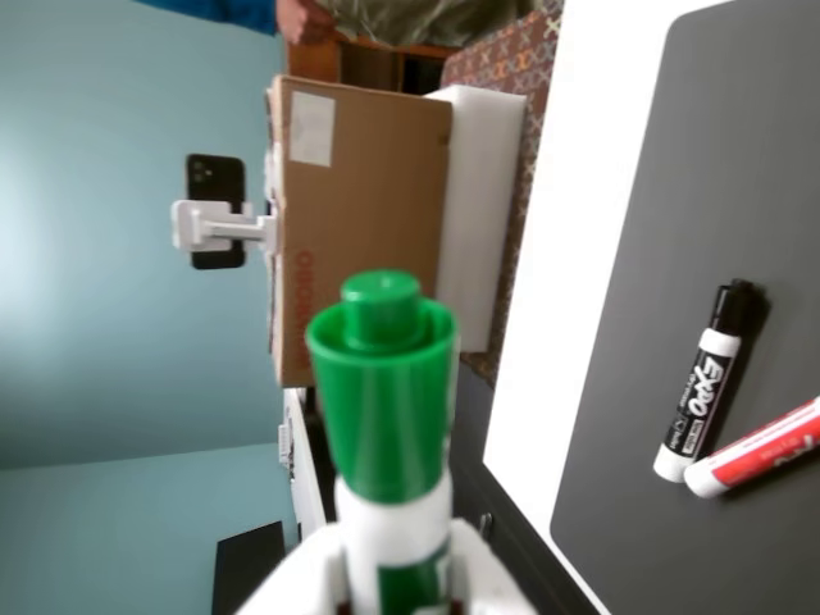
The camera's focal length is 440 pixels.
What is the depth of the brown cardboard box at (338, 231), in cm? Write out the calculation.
True size ≈ 23.9 cm
Edge pixels: (279, 231), (440, 231)
Size in the image = 440 - 279 = 161 px
Depth = focal length · true size / size in the image = 440 · 23.9 / 161 = 65.3 cm
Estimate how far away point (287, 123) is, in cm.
58.7
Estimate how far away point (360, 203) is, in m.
0.65
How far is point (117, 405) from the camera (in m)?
2.92
